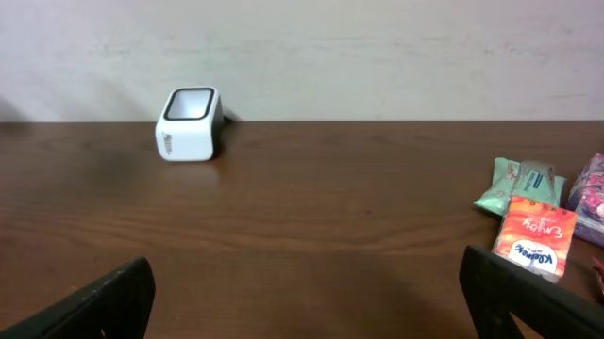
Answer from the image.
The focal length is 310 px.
closer one? the spot at pixel 287,157 / the spot at pixel 332,200
spot at pixel 332,200
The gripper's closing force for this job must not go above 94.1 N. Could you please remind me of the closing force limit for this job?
94.1 N
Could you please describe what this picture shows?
A brown wooden surface against a pale wall holds a white box-like object on the left and several colourful packets on the right, with two black gripper fingers at the bottom edge.
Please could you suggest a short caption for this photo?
Gripper above a brown tabletop
Of the two, the spot at pixel 395,230 and the spot at pixel 333,104, which is closest to the camera?
spot at pixel 395,230
What's the length of the vector from the pink-purple pack near 593,197 to the teal packet near 519,183 in m? Number only.
0.061
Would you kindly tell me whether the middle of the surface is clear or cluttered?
The middle of the surface is clear.
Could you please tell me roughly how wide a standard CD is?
A standard CD is about 12 centimetres across.
Say which is nearer to the lens: the teal packet near 519,183 or the spot at pixel 579,162.
teal packet near 519,183
